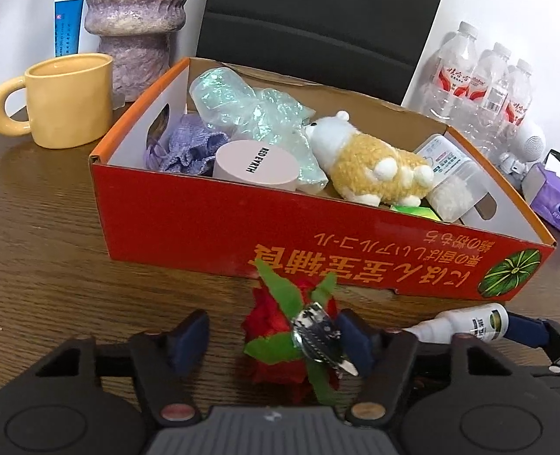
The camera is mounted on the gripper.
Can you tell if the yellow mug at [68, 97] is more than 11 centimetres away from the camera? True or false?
True
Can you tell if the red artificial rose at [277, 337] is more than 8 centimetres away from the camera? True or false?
True
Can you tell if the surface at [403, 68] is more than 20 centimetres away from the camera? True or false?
True
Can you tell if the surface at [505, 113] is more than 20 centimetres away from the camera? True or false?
True
